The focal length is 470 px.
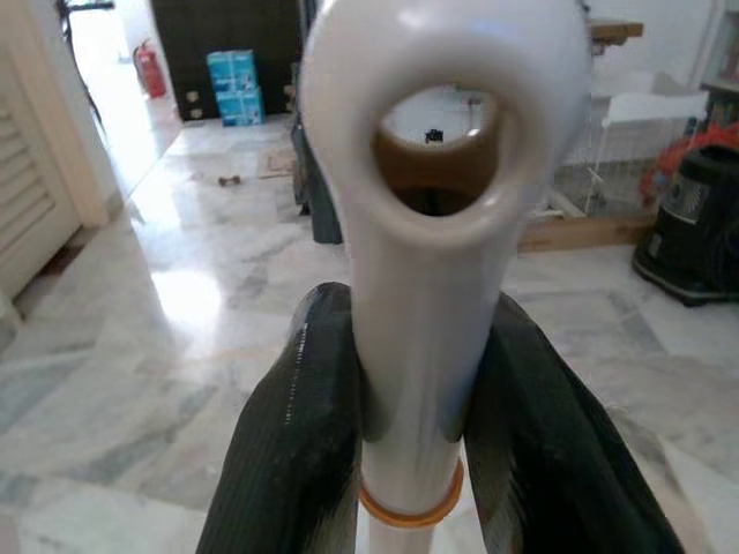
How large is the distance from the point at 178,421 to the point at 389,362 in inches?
45.28

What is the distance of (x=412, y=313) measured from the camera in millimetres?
62

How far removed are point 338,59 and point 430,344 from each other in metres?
0.039

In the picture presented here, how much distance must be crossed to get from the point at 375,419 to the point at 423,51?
0.056m

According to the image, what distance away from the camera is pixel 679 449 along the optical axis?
0.975 meters

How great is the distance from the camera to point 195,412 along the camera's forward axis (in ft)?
3.590

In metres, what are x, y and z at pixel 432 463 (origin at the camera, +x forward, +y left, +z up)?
(0.092, -0.011, -0.037)

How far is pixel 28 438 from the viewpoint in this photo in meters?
1.046

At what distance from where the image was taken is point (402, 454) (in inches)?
3.38

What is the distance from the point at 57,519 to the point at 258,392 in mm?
1085

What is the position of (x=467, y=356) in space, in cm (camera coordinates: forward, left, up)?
(6.9, -1.3, -1.2)

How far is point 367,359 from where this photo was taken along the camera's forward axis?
2.81 inches

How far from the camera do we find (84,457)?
3.283 ft

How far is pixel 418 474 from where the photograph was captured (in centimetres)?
9.4

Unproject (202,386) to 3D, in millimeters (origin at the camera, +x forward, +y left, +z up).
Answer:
(1166, 428, -276)

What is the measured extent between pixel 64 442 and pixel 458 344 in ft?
4.088

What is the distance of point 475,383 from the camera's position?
0.253ft

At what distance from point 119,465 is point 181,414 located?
0.158 metres
